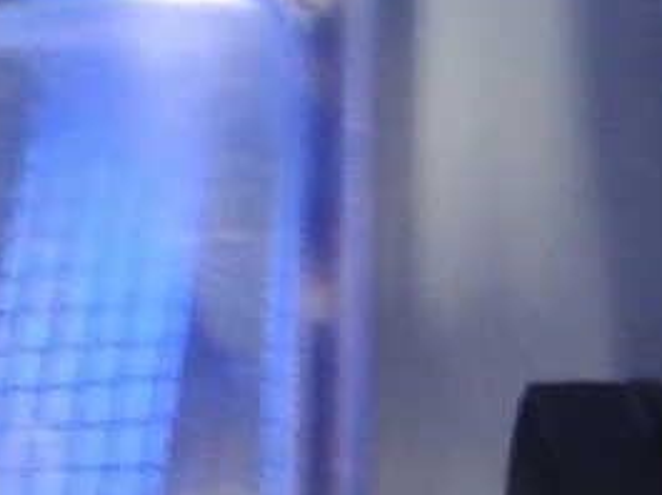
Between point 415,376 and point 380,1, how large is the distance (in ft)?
0.197

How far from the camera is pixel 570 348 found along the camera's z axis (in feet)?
0.573

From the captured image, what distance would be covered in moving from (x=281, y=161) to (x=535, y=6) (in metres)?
0.046

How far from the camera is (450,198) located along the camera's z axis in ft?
0.602

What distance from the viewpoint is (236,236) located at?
7.62 inches

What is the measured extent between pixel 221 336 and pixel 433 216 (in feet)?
0.121

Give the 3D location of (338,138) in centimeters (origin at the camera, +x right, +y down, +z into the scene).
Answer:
(0.1, -1.6, 18.3)

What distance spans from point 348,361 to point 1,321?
5.9 cm

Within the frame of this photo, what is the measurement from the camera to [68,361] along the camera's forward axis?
0.191 meters

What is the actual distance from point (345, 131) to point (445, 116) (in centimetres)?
1.6

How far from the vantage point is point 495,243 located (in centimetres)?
18.1

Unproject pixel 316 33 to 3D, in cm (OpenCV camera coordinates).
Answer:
(-0.2, -3.4, 19.3)

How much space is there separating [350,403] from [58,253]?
0.184 ft

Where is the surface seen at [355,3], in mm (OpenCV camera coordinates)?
(4, -37, 185)

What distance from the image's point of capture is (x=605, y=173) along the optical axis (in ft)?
0.598

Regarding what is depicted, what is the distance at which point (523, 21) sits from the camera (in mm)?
191

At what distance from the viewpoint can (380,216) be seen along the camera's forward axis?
18.3 centimetres

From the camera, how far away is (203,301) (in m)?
0.191
